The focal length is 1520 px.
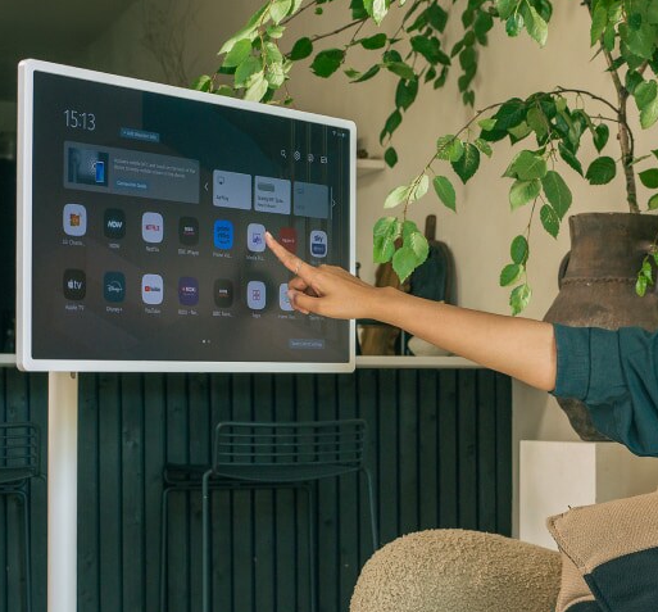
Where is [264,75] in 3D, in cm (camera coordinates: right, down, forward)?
(-12, -42, 280)

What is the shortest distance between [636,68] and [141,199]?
4.46ft

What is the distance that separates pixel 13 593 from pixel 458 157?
1910mm

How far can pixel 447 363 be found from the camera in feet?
14.4

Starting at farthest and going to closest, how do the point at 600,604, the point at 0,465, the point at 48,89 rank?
the point at 0,465 → the point at 600,604 → the point at 48,89

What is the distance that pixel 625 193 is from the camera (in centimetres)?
365

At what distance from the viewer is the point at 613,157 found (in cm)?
369

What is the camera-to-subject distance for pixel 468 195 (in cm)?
458

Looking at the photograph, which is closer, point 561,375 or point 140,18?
point 561,375

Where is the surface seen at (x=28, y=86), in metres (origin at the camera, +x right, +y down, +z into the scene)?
(-0.34, -0.25, 1.77)

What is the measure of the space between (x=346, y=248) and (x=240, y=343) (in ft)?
0.77

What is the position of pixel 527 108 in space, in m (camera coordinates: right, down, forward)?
(0.39, -0.39, 2.99)

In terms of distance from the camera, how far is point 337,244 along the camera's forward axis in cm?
211

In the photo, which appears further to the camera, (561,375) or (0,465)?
(0,465)

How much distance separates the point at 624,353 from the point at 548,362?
4.2 inches

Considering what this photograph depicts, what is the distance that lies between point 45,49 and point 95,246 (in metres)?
7.57

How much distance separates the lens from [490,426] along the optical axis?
14.9 ft

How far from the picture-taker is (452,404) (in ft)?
14.7

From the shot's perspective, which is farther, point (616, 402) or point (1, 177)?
point (1, 177)

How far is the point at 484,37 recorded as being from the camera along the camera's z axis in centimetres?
387

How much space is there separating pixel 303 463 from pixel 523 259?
1.08 metres

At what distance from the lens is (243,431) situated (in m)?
4.21

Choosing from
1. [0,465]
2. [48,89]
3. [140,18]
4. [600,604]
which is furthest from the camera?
[140,18]
